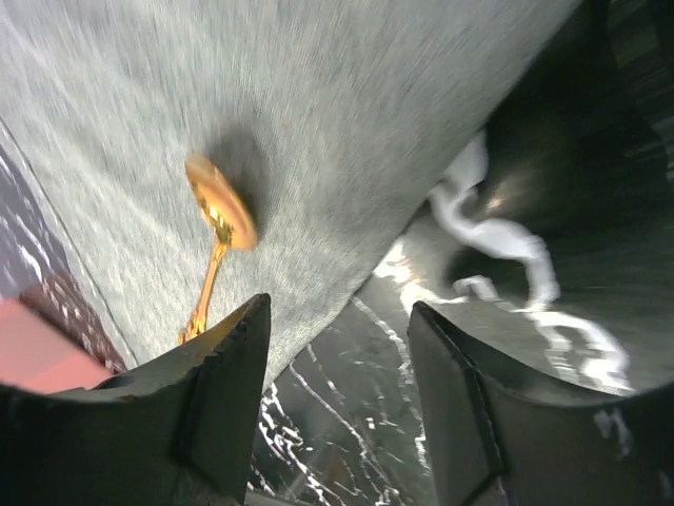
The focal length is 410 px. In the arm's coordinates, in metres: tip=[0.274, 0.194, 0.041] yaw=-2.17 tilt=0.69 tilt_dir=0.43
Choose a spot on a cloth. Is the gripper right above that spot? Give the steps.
Cloth: pixel (333, 108)
Going straight down, the gripper lands at: (377, 274)
Offset right in the image ≈ -0.020 m
Offset up in the image ≈ 0.064 m
Image right, in the arm's axes = (cos(yaw), sin(yaw)) = (cos(-2.17), sin(-2.17)) = (-0.564, -0.826)
Image up, in the arm's axes = (-sin(yaw), cos(yaw)) = (0.826, -0.564)
Move = offset right * image right + offset up * image up = -0.020 * (-0.564, -0.826) + 0.064 * (0.826, -0.564) = (0.064, -0.020) m
New position = tip + move = (0.274, 0.194) + (0.064, -0.020) = (0.338, 0.174) m
Distance to move = sqrt(0.064^2 + (-0.020)^2) = 0.067 m
Lined up (within 0.02 m)? 0.067 >= 0.02, so no
